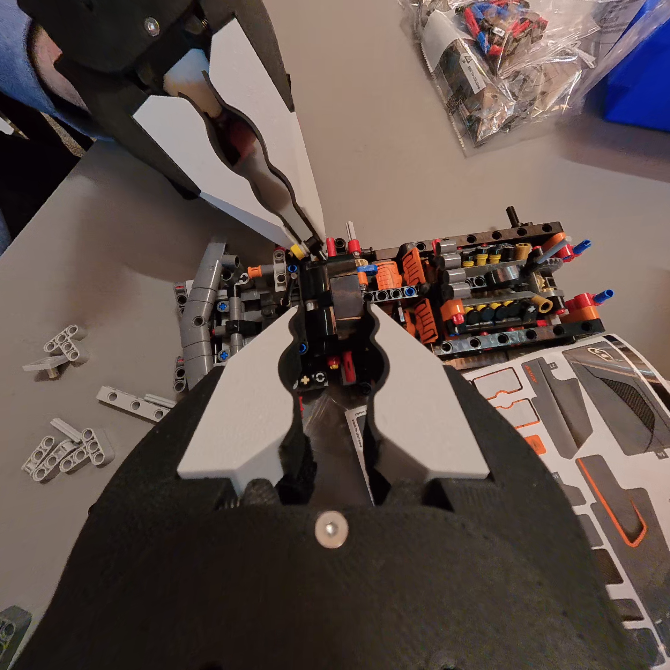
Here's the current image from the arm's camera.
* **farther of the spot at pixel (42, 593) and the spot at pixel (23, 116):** The spot at pixel (23, 116)
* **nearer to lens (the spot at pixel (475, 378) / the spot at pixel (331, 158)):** The spot at pixel (475, 378)
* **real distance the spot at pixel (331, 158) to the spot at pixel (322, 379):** 0.19 m
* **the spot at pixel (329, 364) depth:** 0.15 m
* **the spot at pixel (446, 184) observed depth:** 0.22 m
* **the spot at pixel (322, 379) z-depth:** 0.16 m
